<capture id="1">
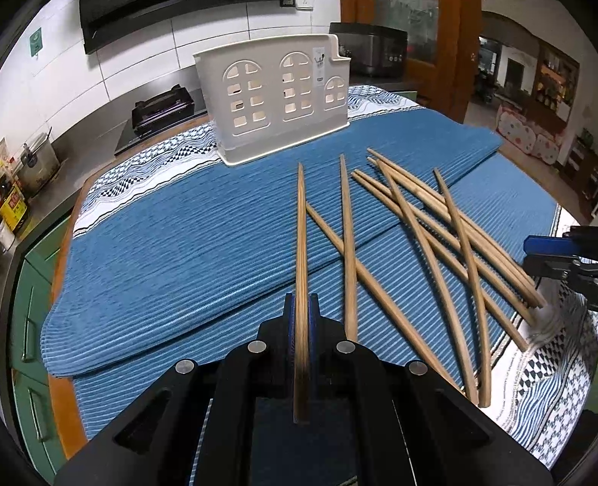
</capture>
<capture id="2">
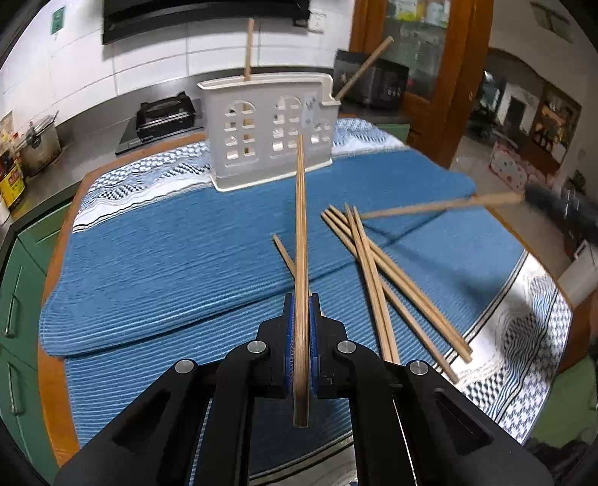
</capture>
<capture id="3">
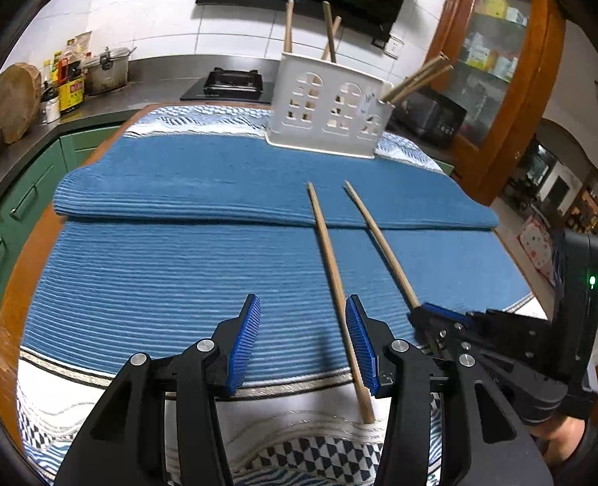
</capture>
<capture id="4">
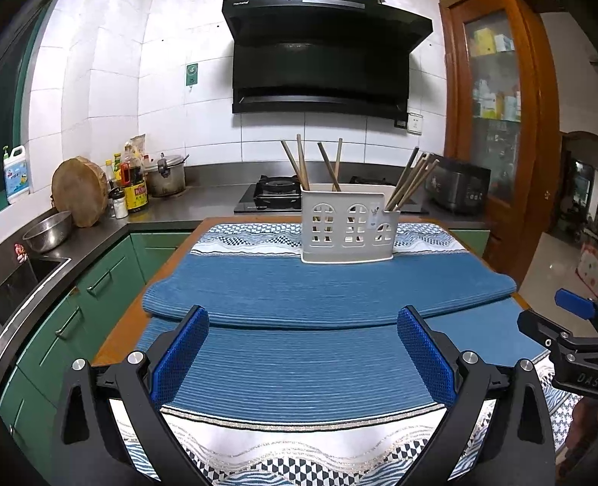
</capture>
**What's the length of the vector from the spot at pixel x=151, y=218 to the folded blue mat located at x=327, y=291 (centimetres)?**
75 centimetres

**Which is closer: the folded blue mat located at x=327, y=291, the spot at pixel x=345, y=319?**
the spot at pixel x=345, y=319

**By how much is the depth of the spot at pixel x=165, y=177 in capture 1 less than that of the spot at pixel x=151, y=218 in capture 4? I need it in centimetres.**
51 centimetres

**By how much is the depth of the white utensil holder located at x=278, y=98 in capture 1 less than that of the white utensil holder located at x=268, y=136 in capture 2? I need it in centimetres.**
5 centimetres

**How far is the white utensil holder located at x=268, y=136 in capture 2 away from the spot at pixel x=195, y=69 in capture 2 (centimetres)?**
86 centimetres

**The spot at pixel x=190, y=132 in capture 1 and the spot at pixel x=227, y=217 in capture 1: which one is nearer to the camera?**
the spot at pixel x=227, y=217 in capture 1

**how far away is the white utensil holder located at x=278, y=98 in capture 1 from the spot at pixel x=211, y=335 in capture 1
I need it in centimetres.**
24 centimetres

